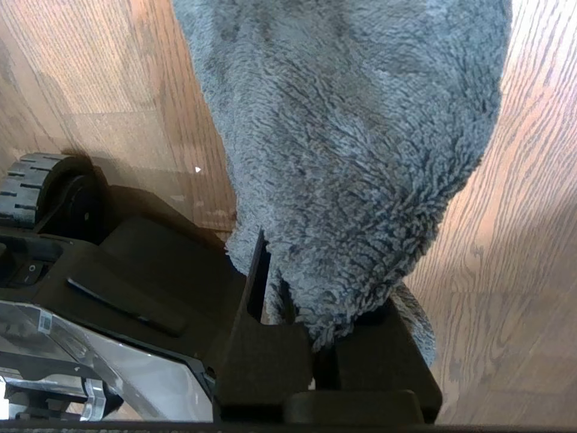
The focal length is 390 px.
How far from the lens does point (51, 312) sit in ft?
0.988

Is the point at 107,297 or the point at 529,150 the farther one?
the point at 529,150

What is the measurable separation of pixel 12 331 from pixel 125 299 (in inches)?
4.02

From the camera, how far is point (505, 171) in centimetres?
46.2

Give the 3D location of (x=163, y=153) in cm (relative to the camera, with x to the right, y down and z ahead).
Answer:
(-15.7, -8.0, 48.5)

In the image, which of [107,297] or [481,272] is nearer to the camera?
[107,297]

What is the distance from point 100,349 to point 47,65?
0.321 m

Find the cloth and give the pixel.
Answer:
[350, 139]

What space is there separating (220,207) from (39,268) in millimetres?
243

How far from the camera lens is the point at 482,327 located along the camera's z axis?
64.7 centimetres

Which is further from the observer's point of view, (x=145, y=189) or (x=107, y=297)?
(x=145, y=189)

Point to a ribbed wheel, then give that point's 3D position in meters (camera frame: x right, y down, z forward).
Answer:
[32,186], at (-0.281, -0.033, 0.414)

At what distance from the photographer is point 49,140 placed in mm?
490

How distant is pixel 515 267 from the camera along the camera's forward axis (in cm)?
56.0

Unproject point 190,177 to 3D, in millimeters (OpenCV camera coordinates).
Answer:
(-129, -50, 506)

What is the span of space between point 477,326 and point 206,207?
48.2 centimetres

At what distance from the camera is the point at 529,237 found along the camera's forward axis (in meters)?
0.523

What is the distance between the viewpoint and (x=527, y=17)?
14.01 inches

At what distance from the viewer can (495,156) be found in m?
0.452
